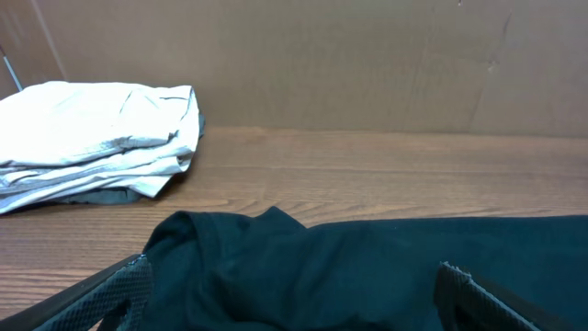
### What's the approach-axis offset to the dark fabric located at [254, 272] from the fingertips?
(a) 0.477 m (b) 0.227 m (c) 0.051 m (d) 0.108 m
d

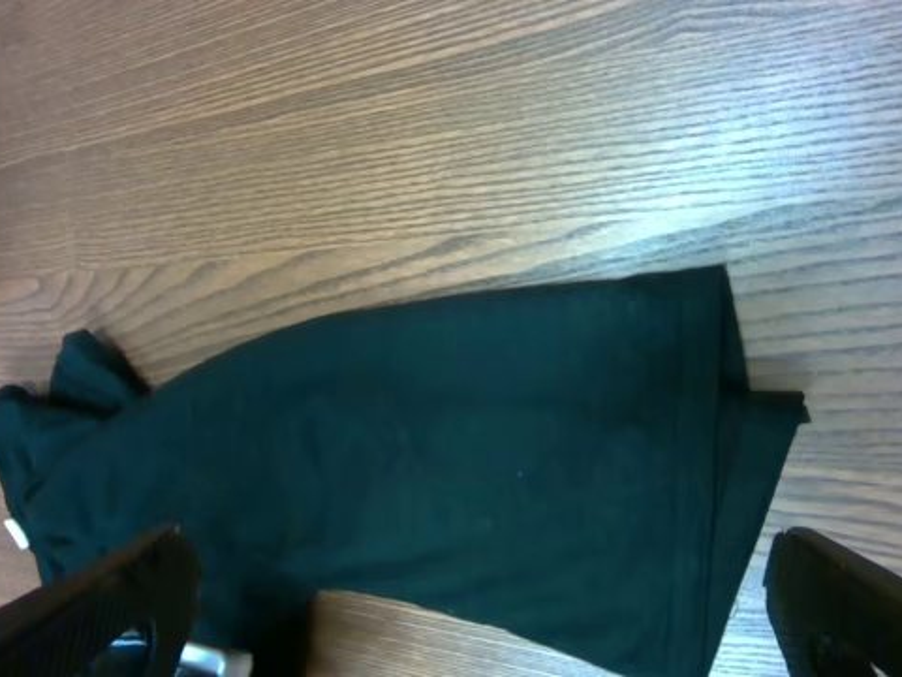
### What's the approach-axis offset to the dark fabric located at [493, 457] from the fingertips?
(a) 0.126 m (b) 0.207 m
b

